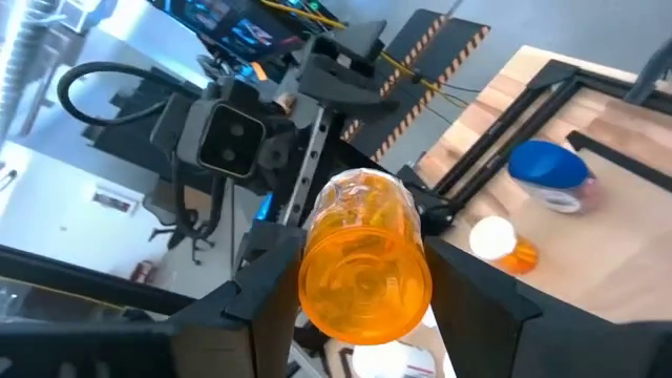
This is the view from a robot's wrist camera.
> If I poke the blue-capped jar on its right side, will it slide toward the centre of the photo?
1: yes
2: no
1
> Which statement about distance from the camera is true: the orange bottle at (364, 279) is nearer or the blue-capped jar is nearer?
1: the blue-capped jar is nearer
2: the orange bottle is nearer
2
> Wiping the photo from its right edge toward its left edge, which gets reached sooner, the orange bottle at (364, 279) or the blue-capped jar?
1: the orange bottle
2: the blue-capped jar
2
